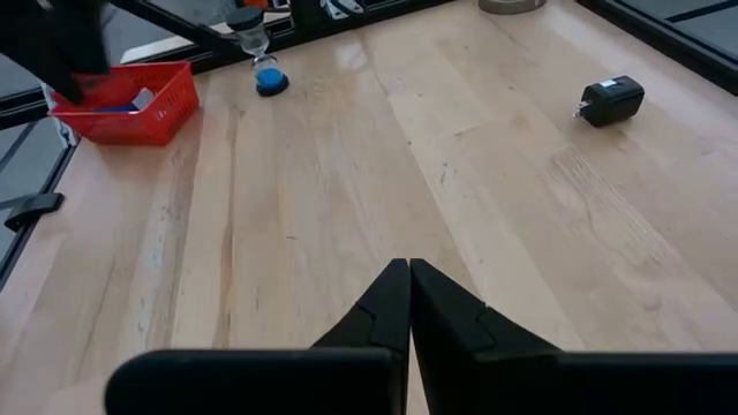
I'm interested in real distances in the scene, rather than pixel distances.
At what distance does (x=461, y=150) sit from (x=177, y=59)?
0.501m

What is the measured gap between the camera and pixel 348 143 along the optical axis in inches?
15.95

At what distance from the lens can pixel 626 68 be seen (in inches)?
15.79

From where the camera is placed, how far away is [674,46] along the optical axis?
1.298ft

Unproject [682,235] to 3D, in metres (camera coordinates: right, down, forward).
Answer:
(0.224, 0.018, 0.267)

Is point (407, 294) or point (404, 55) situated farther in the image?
point (404, 55)

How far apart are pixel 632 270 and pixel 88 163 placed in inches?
23.50

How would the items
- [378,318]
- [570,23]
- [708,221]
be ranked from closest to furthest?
[378,318] < [708,221] < [570,23]

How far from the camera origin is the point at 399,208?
13.10 inches

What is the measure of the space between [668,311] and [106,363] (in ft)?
1.304

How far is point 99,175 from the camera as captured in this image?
45.3cm

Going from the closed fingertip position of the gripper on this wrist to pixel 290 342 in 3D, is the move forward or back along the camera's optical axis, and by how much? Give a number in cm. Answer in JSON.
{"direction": "forward", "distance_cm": 15.9}

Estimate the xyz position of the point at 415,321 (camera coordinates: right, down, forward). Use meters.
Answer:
(0.011, 0.026, 0.089)

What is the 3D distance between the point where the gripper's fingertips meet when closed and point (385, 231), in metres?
0.210

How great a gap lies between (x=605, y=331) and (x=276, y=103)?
1.415 feet

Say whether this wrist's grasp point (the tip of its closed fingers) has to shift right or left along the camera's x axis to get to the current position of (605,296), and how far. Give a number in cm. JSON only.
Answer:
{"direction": "right", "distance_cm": 14.7}

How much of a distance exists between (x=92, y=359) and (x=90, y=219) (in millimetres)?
178

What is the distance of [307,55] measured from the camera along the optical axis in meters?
0.560

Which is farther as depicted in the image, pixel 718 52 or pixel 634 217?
pixel 718 52

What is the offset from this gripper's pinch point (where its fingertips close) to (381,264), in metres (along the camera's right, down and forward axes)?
(-0.003, 0.024, 0.189)

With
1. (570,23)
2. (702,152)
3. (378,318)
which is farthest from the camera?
(570,23)

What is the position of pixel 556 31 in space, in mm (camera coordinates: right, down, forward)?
(237, -230, 476)

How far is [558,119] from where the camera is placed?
0.370 m

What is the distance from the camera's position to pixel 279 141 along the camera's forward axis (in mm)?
432

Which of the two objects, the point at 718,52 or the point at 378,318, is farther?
the point at 718,52

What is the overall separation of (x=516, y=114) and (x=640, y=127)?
11.0cm

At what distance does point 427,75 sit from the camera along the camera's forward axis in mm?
464
